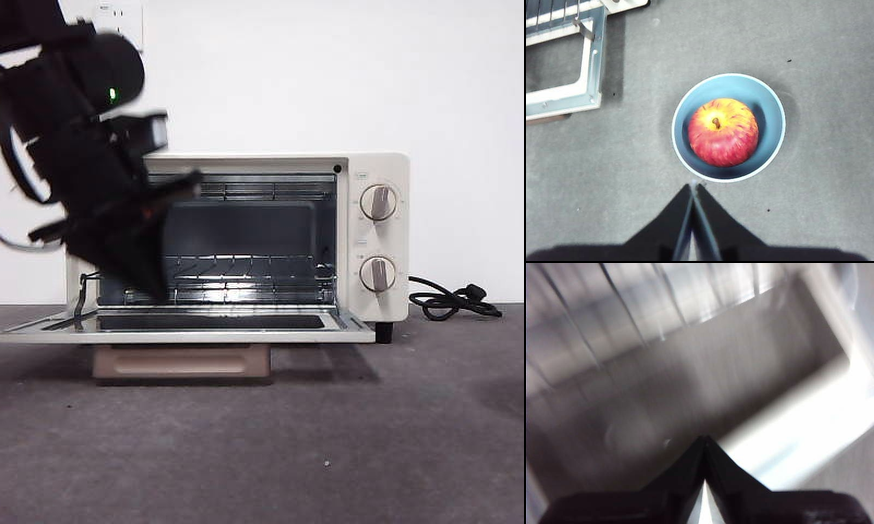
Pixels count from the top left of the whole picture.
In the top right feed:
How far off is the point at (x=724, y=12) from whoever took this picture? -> 410 millimeters.
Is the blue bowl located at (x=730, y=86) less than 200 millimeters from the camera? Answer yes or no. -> No.
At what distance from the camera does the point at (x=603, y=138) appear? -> 399 millimeters.
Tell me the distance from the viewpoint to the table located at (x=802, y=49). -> 364 millimeters.
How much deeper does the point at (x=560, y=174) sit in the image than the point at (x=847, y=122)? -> 75 millimeters.
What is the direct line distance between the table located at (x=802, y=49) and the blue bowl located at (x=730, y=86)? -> 113 millimeters.
